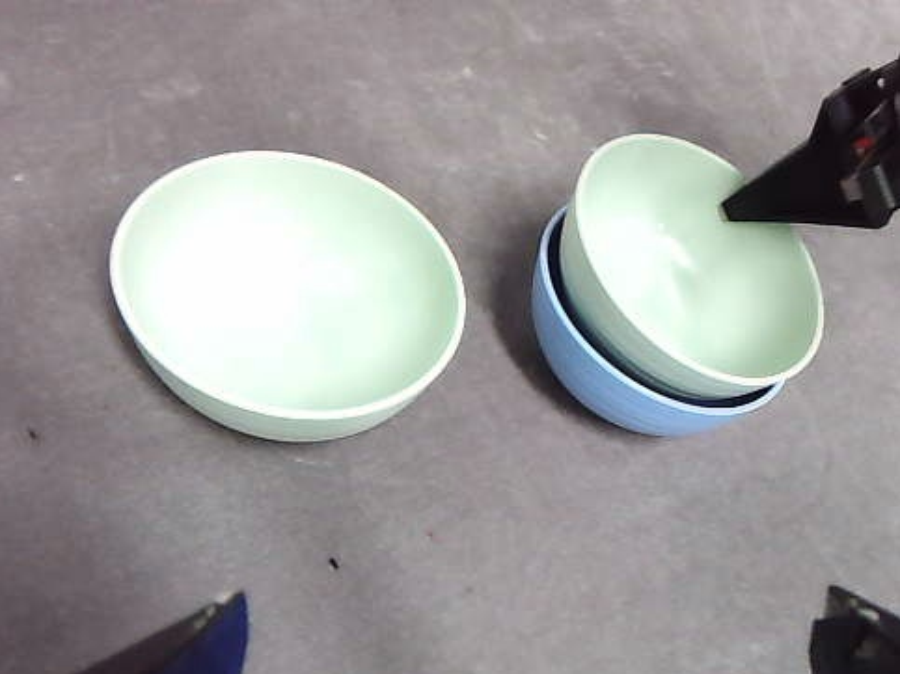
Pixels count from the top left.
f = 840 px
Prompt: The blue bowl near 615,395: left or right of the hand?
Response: right

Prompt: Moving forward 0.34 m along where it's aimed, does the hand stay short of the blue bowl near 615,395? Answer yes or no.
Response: no

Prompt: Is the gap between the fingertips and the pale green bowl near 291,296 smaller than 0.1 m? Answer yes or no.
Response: no

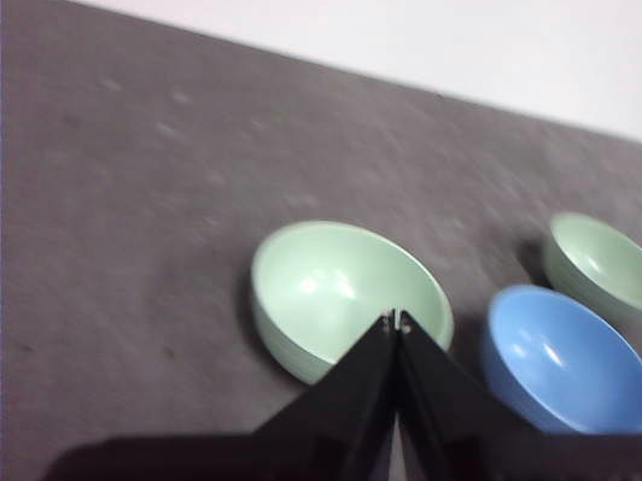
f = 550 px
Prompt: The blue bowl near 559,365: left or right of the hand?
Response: right

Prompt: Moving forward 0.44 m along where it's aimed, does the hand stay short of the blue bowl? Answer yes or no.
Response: no

